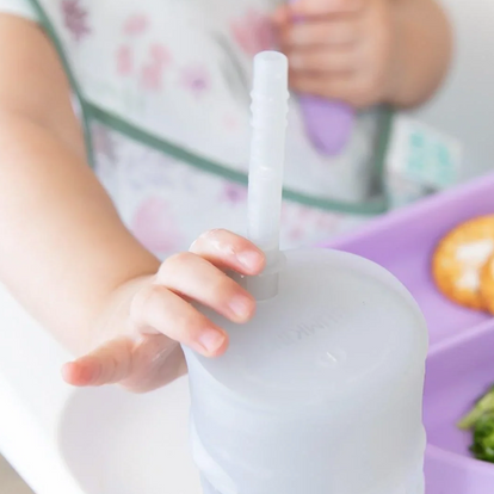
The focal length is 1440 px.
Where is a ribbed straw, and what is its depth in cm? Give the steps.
Position in the image: (267, 156)
Edge pixels: (263, 290), (270, 51)
Size in the image = √((270 − 263)² + (290 − 51)²) = 239 px
True size ≈ 6.8 cm
Depth = focal length × true size / size in the image = 1440 × 6.8 / 239 = 41.0 cm
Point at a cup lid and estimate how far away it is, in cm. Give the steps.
Position in the image: (319, 333)
Edge pixels: (195, 378), (412, 297)
Size in the image = √((412 − 195)² + (378 − 297)²) = 232 px
True size ≈ 6.9 cm
Depth = focal length × true size / size in the image = 1440 × 6.9 / 232 = 42.8 cm
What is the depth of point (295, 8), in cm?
78.0
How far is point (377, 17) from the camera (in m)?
0.79
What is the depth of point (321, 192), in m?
0.82
